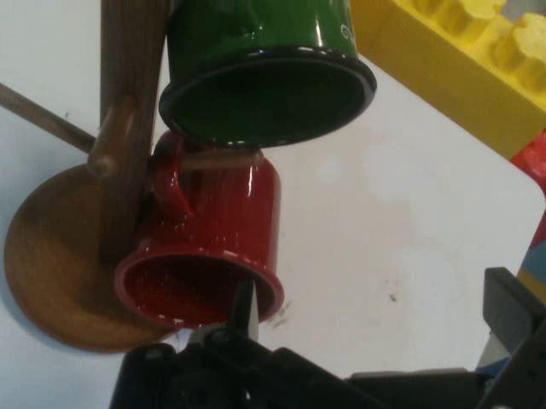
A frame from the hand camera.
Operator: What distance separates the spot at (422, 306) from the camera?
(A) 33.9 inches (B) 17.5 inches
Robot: (B) 17.5 inches
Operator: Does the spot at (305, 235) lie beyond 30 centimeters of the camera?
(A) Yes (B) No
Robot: (A) Yes
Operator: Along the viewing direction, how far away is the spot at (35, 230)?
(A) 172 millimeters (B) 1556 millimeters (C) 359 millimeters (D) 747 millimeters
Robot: (C) 359 millimeters
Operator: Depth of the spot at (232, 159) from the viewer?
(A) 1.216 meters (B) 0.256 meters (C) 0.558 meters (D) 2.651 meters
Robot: (B) 0.256 meters
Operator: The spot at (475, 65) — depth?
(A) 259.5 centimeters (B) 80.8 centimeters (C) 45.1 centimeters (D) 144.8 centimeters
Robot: (B) 80.8 centimeters
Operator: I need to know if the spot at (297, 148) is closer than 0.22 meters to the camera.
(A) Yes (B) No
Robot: (B) No
